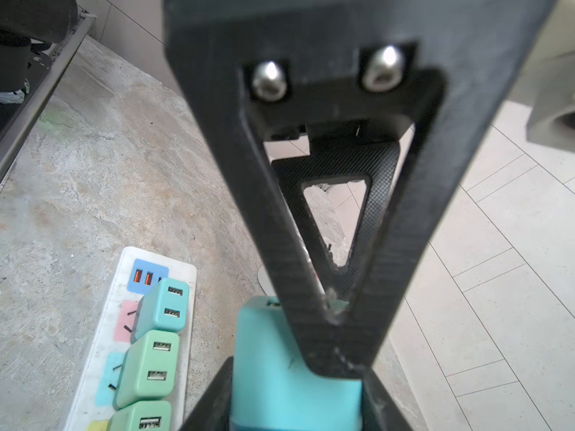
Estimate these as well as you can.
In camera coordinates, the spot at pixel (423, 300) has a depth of 61 cm.
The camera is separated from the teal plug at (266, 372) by 7 cm.
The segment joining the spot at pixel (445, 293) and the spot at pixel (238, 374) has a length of 66 cm.
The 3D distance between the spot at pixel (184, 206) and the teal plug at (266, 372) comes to 34 cm.
